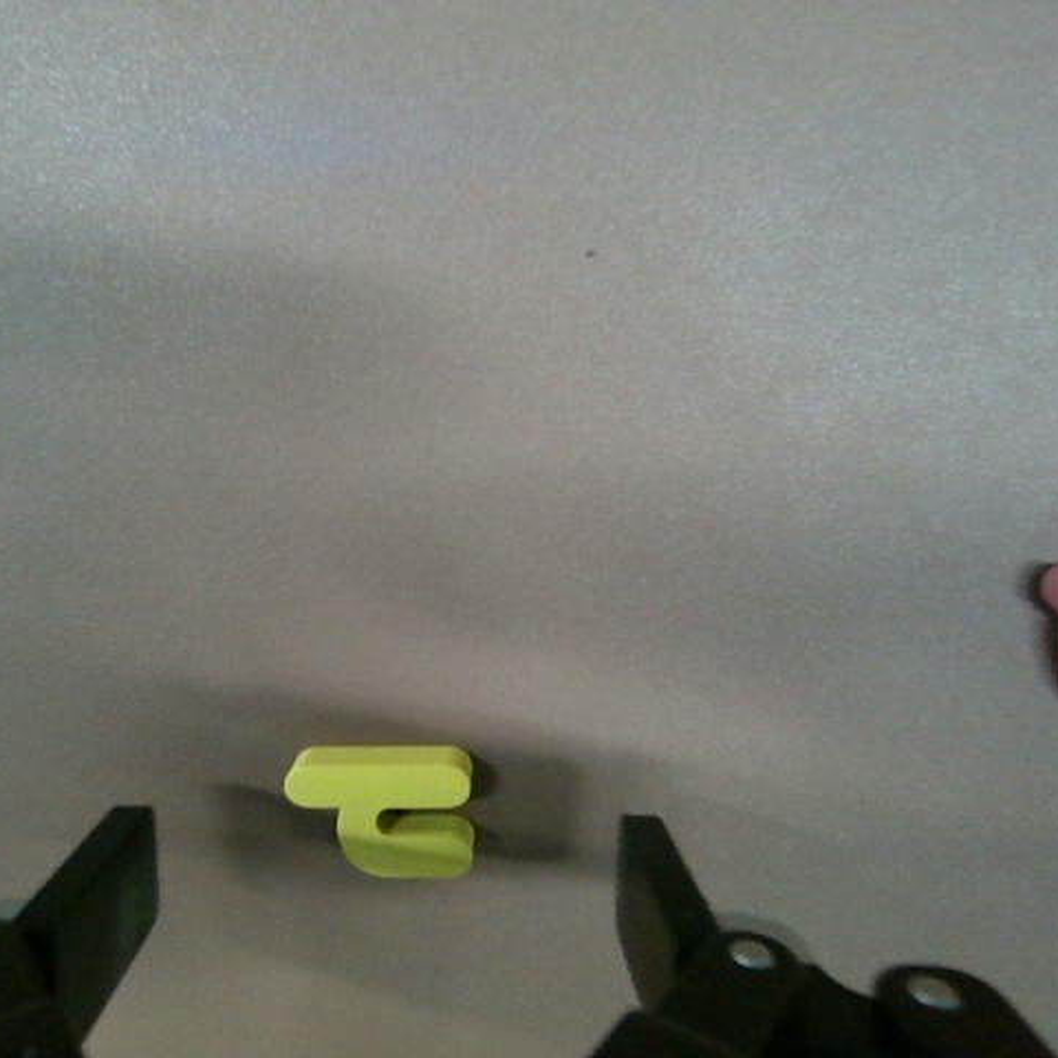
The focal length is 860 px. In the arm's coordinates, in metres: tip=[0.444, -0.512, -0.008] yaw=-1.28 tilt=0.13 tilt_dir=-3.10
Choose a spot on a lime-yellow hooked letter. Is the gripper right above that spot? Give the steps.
Lime-yellow hooked letter: at (384, 810)
Where the gripper would land: (387, 861)
Error right in the image ≈ 0.001 m
Error up in the image ≈ 0.013 m
Image right, in the arm's axes = (cos(yaw), sin(yaw)) = (cos(-1.28), sin(-1.28)) = (0.287, -0.958)
Image up, in the arm's axes = (-sin(yaw), cos(yaw)) = (0.958, 0.287)
Move = error right × image right + error up × image up = 0.001 × (0.287, -0.958) + 0.013 × (0.958, 0.287) = (0.013, 0.003) m
Goal = tip + move = (0.444, -0.512) + (0.013, 0.003) = (0.457, -0.509) m
Length of the move = √(0.013² + 0.003²) = 0.013 m
Lined up (within 0.02 m)? 0.013 < 0.02, so yes
